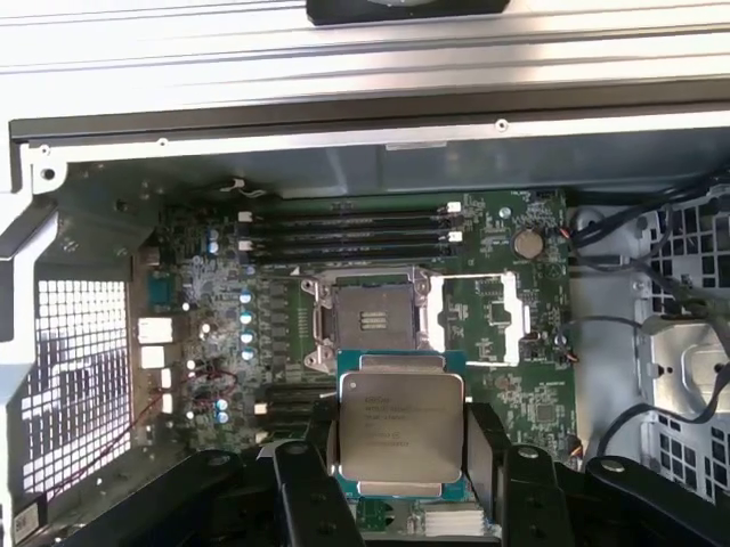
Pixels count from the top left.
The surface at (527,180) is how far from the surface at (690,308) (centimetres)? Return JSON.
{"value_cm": 12}
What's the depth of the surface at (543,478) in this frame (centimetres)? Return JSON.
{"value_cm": 10}
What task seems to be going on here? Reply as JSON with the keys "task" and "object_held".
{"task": "installing a processor in or removing it from a motherboard socket", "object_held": "processor"}
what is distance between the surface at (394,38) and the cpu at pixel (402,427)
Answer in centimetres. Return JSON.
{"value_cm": 32}
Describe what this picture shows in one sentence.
A black gripper holds a square metal-topped processor above a green circuit board inside an open metal computer case.
